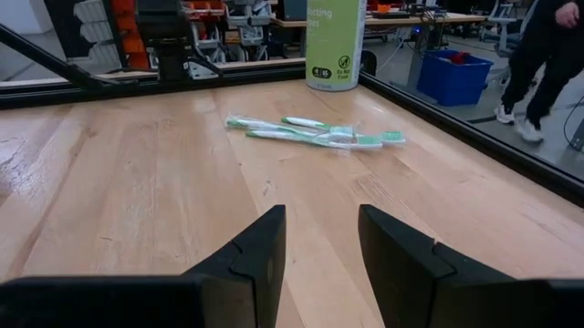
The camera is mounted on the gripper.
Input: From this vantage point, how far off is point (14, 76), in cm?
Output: It's about 293.3 centimeters away.
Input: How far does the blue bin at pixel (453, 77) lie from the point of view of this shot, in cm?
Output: It's 247.4 centimeters away.
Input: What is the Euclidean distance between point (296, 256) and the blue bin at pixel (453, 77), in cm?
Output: I get 274.0 centimeters.
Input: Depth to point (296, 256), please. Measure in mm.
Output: Depth: 238 millimeters.
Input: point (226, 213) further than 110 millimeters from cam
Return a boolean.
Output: true
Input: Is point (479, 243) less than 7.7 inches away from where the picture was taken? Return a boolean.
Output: false
